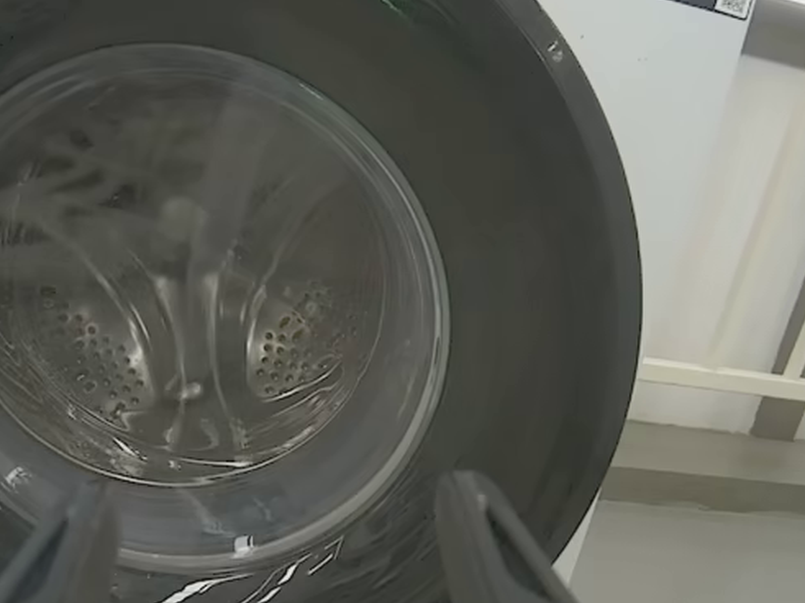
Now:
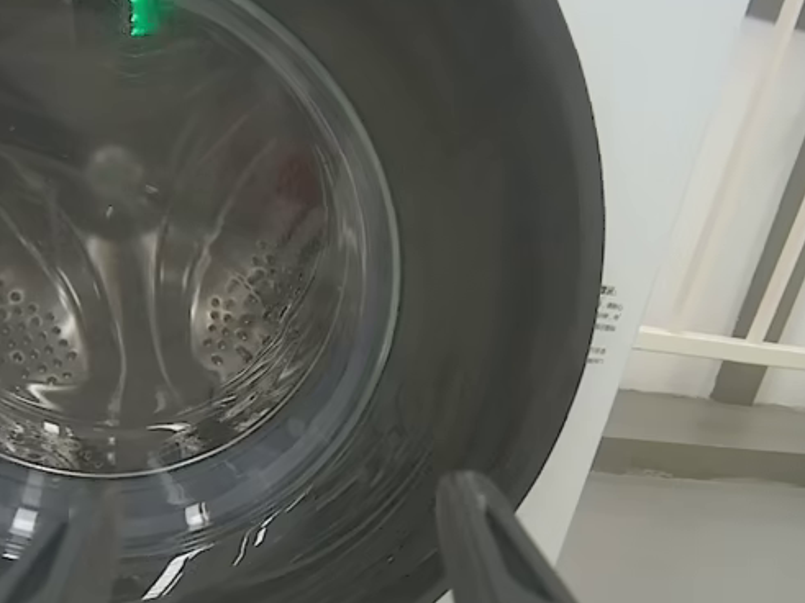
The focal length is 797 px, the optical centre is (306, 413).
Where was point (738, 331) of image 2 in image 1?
[776, 367]
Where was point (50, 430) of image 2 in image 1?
[122, 447]
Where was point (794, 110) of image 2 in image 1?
out of view
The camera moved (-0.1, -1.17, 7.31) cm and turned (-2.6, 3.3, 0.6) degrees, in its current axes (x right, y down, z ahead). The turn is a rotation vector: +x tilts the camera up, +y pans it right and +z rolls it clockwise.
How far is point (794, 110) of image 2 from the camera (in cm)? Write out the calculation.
Same point in image 1: out of view, so can't triangulate
Estimated depth ≈ 138.9 cm
